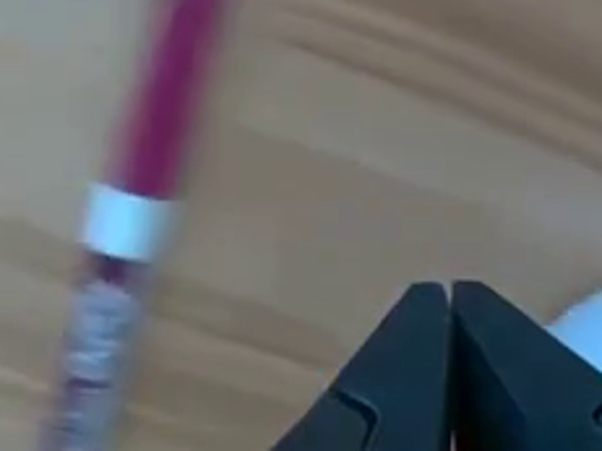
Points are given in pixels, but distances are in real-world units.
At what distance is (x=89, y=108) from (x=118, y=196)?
18 mm

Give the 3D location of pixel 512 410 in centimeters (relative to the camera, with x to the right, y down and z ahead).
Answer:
(1.9, 1.6, 7.4)

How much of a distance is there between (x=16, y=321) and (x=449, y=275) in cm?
9.0

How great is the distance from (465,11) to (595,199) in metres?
0.04

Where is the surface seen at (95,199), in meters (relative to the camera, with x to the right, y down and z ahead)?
(-0.041, -0.005, 0.174)

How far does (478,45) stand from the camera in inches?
6.13

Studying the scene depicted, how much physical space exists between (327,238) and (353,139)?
0.02 m

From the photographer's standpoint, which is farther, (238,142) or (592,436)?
(238,142)

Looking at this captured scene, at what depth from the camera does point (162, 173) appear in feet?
0.56

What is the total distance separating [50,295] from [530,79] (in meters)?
0.11

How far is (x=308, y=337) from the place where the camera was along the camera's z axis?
17.6 centimetres

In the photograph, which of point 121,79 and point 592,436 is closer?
point 592,436

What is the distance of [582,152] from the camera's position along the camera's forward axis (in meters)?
0.16

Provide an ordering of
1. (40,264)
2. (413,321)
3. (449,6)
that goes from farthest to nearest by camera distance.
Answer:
(40,264) > (449,6) > (413,321)

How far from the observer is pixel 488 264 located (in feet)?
0.55

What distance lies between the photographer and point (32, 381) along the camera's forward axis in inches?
7.38

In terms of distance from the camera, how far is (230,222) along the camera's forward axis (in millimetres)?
172

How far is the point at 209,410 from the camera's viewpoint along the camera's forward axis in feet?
0.60

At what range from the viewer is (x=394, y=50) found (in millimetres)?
158

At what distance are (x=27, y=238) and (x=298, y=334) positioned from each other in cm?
5.9

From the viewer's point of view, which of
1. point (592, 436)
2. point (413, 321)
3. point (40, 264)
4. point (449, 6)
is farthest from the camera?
point (40, 264)

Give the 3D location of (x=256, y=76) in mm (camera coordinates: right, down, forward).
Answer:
(-8, -29, 163)
